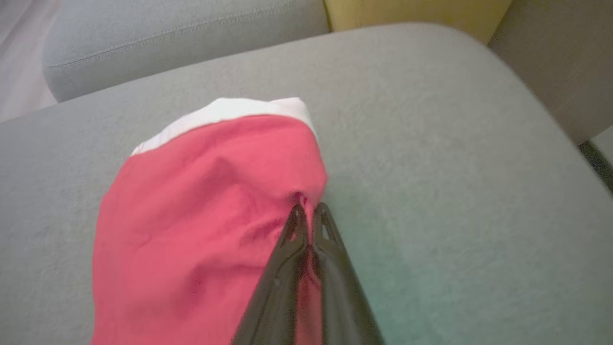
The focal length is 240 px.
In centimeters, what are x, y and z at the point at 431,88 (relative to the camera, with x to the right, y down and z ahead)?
(12.4, -10.2, 23.1)

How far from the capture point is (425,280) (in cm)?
15.5

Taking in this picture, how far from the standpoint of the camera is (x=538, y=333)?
5.42 inches

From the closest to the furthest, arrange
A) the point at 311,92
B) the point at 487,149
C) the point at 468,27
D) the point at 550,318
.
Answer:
the point at 550,318, the point at 487,149, the point at 311,92, the point at 468,27

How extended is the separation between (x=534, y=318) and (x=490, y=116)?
16.7 cm

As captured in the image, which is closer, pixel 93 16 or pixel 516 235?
pixel 516 235

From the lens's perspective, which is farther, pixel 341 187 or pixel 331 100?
pixel 331 100

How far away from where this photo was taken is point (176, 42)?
402mm

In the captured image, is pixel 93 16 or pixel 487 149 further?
pixel 93 16

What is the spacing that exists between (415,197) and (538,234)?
88 mm

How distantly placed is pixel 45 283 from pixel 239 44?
42.3 cm

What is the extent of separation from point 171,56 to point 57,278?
395 millimetres

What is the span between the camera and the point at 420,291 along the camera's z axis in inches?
6.01

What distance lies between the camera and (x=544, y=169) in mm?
186

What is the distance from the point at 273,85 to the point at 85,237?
0.713 feet

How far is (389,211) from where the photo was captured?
17.7cm

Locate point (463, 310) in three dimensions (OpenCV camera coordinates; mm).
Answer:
(99, 75, 146)

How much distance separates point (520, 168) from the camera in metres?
0.187

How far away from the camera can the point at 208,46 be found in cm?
41.2

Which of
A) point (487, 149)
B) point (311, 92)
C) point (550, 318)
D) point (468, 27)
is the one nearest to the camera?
point (550, 318)

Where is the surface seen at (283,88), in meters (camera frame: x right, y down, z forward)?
(-0.025, -0.108, 0.247)

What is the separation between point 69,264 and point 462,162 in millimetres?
323

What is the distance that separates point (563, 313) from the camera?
5.54 inches
